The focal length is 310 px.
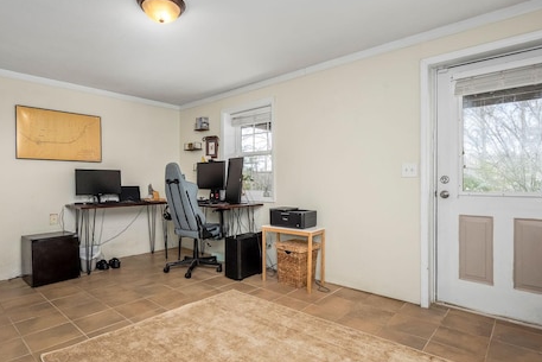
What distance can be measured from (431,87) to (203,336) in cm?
272

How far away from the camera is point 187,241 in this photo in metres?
4.96

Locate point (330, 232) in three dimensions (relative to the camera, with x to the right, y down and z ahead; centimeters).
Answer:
(62, 55, 335)

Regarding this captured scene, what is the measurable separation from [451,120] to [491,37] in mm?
648

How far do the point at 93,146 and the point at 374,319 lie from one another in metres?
3.89

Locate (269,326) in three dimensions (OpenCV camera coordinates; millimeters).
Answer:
(-13, 1080, 2289)

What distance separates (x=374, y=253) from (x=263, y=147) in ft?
6.34

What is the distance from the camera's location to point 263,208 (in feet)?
13.4

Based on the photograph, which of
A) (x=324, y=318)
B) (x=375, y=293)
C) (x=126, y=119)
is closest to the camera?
(x=324, y=318)

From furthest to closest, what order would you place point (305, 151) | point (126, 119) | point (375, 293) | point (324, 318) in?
point (126, 119)
point (305, 151)
point (375, 293)
point (324, 318)

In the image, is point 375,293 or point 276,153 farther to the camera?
point 276,153

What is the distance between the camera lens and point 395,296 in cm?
288

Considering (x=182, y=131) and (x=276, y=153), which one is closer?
(x=276, y=153)

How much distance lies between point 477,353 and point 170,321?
210cm

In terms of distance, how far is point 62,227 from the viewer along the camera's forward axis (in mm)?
3828

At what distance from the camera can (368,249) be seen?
307 cm

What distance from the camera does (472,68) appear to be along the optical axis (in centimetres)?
266

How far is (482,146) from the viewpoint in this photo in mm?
2626

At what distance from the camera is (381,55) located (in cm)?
303

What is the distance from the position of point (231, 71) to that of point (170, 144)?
196cm

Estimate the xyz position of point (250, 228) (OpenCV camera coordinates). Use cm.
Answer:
(-28, 64, 420)

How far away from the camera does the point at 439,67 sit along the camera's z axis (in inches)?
110

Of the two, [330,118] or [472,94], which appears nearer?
[472,94]
